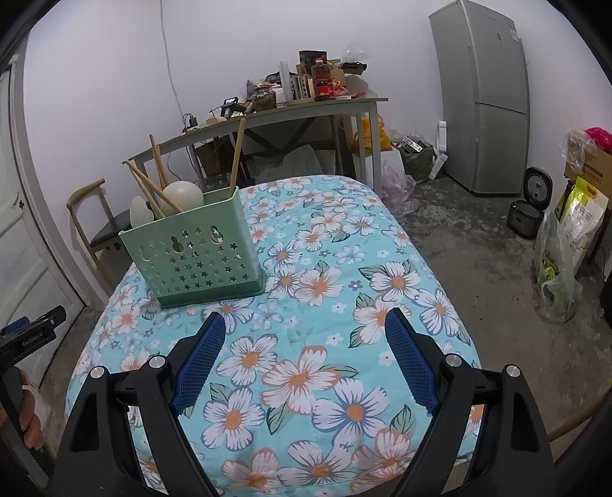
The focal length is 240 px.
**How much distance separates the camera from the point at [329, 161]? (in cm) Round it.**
139

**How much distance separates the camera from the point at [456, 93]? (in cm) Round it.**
129

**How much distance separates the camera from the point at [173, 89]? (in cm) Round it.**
170

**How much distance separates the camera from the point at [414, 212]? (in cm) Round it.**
140

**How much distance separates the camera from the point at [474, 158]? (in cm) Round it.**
134

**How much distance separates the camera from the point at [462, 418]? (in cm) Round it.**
4

